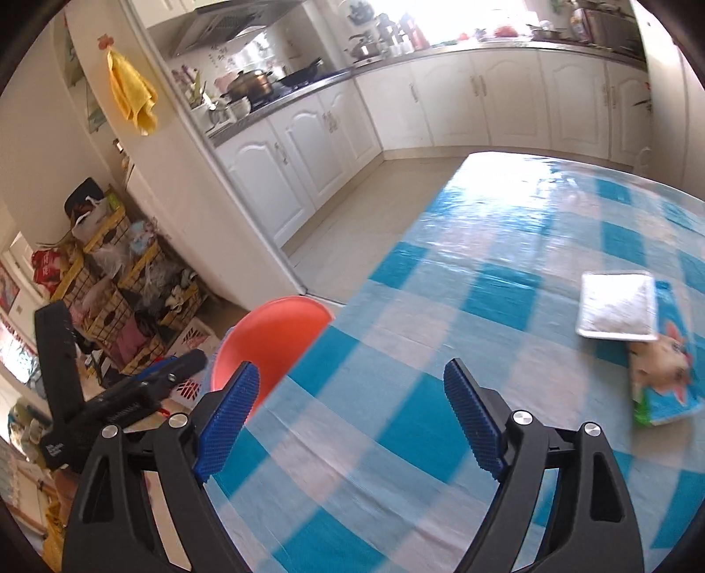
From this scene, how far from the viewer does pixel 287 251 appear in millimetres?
1447

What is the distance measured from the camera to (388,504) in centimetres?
12.1

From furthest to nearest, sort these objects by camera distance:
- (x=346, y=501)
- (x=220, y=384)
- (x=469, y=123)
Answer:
(x=469, y=123) > (x=220, y=384) > (x=346, y=501)

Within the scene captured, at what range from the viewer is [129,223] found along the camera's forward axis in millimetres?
975

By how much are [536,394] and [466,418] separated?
87 mm

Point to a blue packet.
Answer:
(665, 378)

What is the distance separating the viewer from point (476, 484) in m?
0.112

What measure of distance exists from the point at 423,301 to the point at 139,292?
1388mm

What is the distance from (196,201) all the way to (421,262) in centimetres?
83.2

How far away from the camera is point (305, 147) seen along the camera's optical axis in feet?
4.425

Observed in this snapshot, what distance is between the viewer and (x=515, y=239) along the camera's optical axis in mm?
223

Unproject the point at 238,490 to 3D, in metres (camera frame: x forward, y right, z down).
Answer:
(0.149, -0.087, 0.148)

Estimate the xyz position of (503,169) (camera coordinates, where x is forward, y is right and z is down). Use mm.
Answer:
(312, 209, -172)

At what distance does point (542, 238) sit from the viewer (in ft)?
0.690

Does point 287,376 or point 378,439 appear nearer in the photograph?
point 378,439

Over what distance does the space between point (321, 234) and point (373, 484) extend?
1473mm

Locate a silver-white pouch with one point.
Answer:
[616,308]

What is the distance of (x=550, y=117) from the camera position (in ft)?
3.236

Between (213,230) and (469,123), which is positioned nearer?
(213,230)

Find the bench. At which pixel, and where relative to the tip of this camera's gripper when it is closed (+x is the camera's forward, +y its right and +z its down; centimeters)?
[506,282], offset (6.7, 12.2, -4.5)
